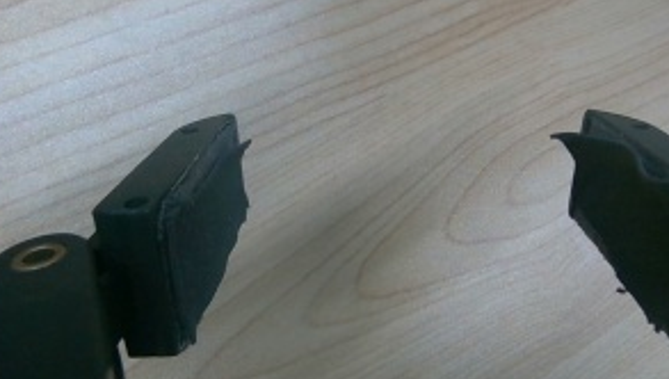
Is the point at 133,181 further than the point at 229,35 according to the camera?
No

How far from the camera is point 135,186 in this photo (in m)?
0.080

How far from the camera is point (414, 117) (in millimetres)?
146

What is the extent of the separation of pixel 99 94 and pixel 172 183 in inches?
2.99

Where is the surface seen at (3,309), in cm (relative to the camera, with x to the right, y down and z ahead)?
(-4.0, 1.5, 6.5)

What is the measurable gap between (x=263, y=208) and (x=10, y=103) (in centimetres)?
7.3

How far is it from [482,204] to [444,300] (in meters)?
0.030

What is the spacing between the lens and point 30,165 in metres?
0.137

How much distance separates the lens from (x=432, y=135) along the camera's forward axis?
0.146 m

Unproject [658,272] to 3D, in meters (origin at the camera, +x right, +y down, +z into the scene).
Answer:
(0.052, 0.013, 0.076)

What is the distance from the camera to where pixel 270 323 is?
5.37 inches

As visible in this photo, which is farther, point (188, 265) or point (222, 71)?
point (222, 71)

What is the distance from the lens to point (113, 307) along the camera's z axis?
74 millimetres

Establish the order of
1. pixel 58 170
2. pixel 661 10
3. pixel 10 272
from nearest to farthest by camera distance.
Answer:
pixel 10 272 → pixel 58 170 → pixel 661 10

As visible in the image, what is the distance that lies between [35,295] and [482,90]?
0.412 feet

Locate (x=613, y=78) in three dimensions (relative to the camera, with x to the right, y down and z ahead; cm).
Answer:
(9.2, -3.6, 15.4)

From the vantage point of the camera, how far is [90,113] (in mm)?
139

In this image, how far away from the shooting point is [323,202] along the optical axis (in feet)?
0.464

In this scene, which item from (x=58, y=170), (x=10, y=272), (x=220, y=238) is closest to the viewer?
(x=10, y=272)

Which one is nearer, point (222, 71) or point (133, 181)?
point (133, 181)

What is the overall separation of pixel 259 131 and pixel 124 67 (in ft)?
0.135

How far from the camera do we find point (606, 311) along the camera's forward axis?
0.144 m
